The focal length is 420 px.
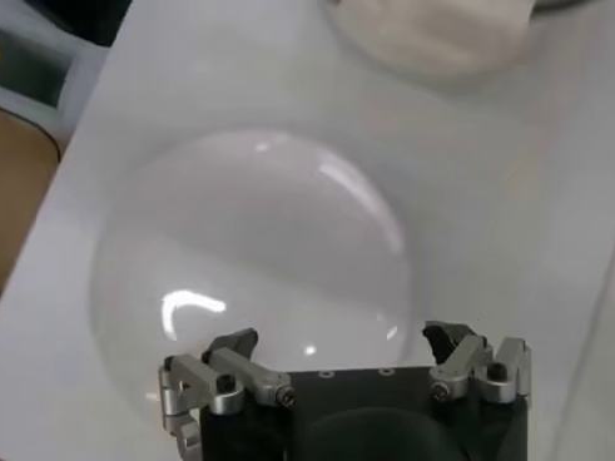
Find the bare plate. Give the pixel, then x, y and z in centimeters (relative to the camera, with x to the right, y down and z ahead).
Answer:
(256, 239), at (-5.2, 1.0, 43.1)

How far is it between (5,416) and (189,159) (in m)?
0.301

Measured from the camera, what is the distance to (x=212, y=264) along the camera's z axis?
42.7cm

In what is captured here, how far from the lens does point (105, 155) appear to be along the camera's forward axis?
0.425 meters

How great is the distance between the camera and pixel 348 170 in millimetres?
421

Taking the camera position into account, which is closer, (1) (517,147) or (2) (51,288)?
(2) (51,288)

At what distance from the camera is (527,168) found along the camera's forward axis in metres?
0.459

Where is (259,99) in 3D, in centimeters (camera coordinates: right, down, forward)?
(-5.0, -13.9, 44.4)

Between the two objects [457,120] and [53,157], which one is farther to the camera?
[53,157]

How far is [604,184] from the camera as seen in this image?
1.510 ft

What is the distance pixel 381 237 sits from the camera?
0.430 meters

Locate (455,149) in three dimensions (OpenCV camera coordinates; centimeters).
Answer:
(16.4, -9.0, 45.6)

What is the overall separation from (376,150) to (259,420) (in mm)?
356

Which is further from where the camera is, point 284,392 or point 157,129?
point 157,129

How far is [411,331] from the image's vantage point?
0.433m

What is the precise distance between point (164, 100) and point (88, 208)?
0.133 m

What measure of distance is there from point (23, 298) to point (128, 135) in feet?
0.617

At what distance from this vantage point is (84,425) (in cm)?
40.8
